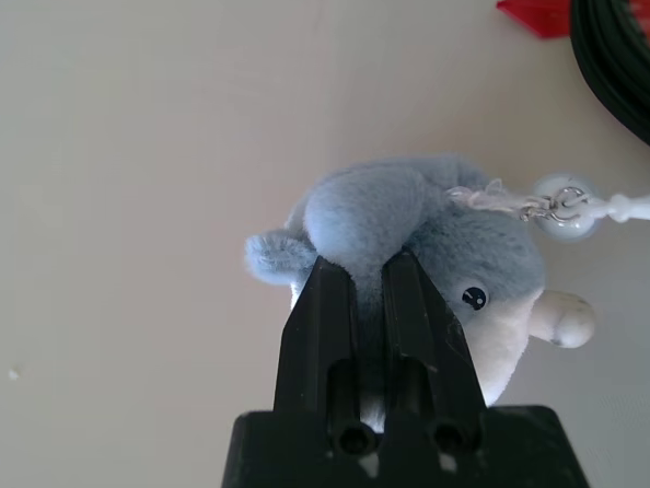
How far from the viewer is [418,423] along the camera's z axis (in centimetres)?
6.4

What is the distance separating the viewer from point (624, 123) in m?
0.16

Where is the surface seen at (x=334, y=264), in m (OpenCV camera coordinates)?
(0.002, 0.005, 0.111)

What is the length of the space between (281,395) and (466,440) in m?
0.03

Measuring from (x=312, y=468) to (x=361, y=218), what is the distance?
0.07 metres

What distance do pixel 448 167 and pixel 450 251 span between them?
0.085ft

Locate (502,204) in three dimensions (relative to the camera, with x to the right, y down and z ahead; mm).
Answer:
(50, -11, 121)

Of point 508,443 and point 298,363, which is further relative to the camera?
point 298,363

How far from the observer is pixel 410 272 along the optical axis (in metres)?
0.10

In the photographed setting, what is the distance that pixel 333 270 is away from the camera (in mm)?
109

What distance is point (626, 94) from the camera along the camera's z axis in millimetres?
160

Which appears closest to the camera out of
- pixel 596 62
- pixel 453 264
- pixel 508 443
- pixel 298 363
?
pixel 508 443

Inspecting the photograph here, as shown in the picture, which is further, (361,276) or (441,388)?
(361,276)

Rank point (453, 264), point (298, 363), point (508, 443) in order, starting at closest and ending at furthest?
1. point (508, 443)
2. point (298, 363)
3. point (453, 264)

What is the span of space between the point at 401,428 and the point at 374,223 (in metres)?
0.06

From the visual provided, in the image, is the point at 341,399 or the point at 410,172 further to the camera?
the point at 410,172

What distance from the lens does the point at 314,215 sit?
0.12 m

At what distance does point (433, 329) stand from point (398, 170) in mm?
51

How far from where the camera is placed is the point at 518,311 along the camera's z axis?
109 millimetres

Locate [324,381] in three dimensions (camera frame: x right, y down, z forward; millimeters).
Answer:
(0, 24, 76)

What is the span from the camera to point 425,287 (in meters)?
0.10

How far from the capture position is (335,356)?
81 millimetres

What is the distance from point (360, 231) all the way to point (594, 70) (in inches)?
5.13
